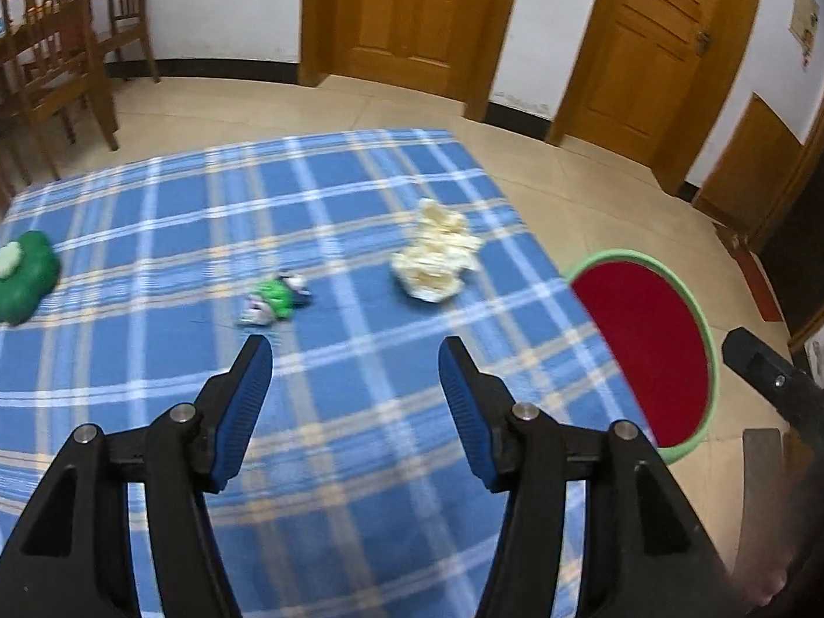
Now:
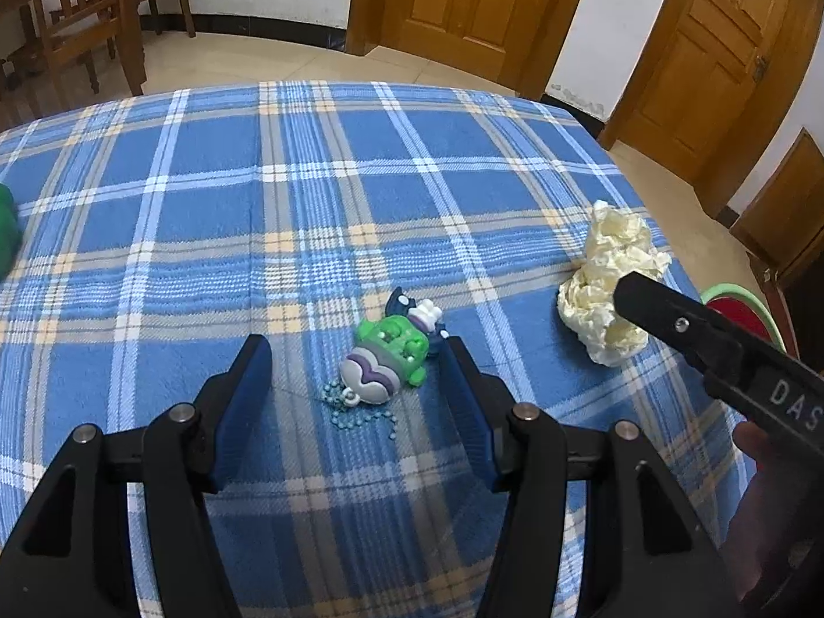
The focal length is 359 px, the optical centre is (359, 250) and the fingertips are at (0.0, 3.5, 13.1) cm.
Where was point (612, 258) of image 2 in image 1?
[434, 238]
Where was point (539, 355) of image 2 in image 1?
[375, 302]
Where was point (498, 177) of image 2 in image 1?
[363, 195]
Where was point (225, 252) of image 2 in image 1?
[191, 259]
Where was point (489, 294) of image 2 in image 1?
[342, 268]
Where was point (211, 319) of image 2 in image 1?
[185, 294]
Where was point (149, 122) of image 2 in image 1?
[137, 183]
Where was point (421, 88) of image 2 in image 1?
[322, 136]
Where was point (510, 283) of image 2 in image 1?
[359, 261]
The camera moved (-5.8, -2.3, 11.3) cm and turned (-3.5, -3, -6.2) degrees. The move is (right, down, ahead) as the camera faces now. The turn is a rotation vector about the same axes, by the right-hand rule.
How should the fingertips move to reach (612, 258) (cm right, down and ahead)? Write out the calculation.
Same point in image 1: (434, 238)
Lens distortion: too large to triangulate
Depth by eye ≈ 12.9 cm
Right of the camera ≈ 11.1 cm
Down from the camera ≈ 0.3 cm
From the fingertips = (right, down, depth) − fingertips = (11.1, 0.3, 12.9) − (0.0, 3.5, 13.1) = (11.1, -3.2, -0.2) cm
Is that point where the fingertips would close? no
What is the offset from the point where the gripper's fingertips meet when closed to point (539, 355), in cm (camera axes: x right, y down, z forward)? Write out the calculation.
Same point in image 1: (375, 302)
Lens distortion: too large to triangulate
Depth by eye ≈ 13.5 cm
Right of the camera ≈ 7.7 cm
Down from the camera ≈ 4.5 cm
From the fingertips = (right, down, depth) − fingertips = (7.7, 4.5, 13.5) − (0.0, 3.5, 13.1) = (7.7, 1.0, 0.4) cm
Is that point where the fingertips would close? no
